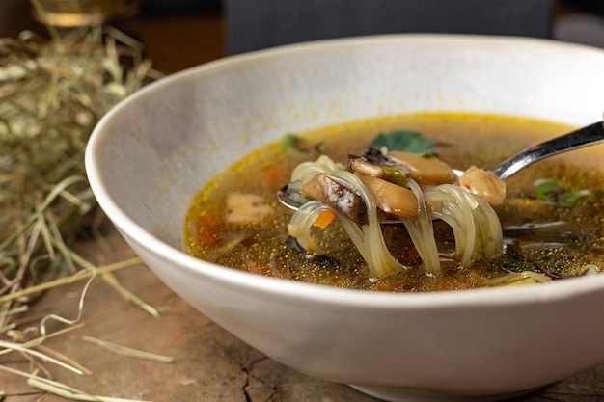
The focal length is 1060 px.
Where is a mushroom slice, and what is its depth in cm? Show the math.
Location: (336, 197)
Endpoints: (308, 180), (366, 214)
Size in the image = √((366 − 308)² + (214 − 180)²) = 67 px
Real size ≈ 2.2 cm
Distance = focal length × real size ÷ size in the image = 1060 × 2.2 ÷ 67 = 34.8 cm
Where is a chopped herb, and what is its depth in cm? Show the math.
Location: (404, 142)
Endpoints: (373, 140), (434, 145)
Size in the image = √((434 − 373)² + (145 − 140)²) = 61 px
Real size ≈ 2.5 cm
Distance = focal length × real size ÷ size in the image = 1060 × 2.5 ÷ 61 = 43.4 cm
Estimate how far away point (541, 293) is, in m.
0.26
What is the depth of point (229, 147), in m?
0.44
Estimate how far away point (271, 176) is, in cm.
42.3
